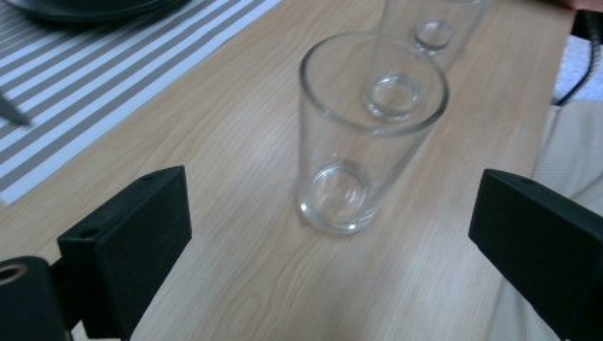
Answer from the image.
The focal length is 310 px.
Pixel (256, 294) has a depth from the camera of 7.3in.
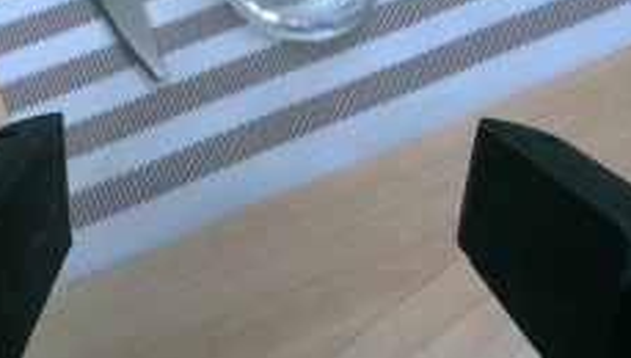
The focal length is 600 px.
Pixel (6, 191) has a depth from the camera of 2.9in.
